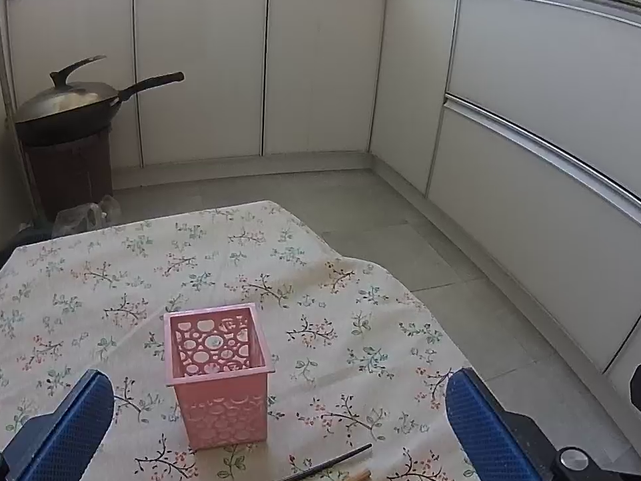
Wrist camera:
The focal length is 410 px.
| gripper opening for the pink perforated holder near [216, 359] (inches) | 2.9 |
| deeper object, the pink perforated holder near [216, 359] vs the cream floral-print cloth near [365, 361] | cream floral-print cloth |
